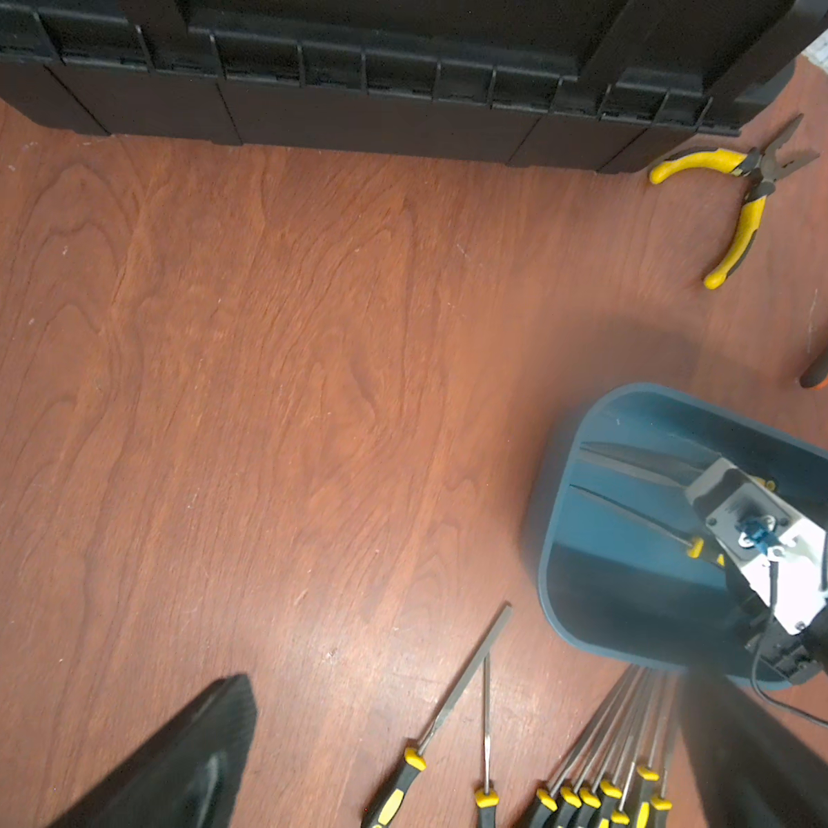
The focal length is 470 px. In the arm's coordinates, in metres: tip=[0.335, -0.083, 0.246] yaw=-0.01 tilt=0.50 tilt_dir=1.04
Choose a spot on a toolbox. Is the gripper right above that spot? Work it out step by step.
Toolbox: pixel (584, 84)
Spot straight below the gripper: (383, 490)
Offset right in the picture ≈ 0.090 m
Offset up in the picture ≈ 0.200 m
Picture right, in the arm's axes = (cos(yaw), sin(yaw)) = (cos(-0.01), sin(-0.01)) = (1.000, -0.010)
Picture up, in the arm's axes = (-sin(yaw), cos(yaw)) = (0.010, 1.000)
Move = offset right * picture right + offset up * picture up = 0.090 * (1.000, -0.010) + 0.200 * (0.010, 1.000) = (0.092, 0.199) m
Target = tip + move = (0.335, -0.083) + (0.092, 0.199) = (0.427, 0.116) m
Length of the move = sqrt(0.092^2 + 0.199^2) = 0.219 m
Lined up (within 0.02 m)? 0.219 >= 0.02, so no
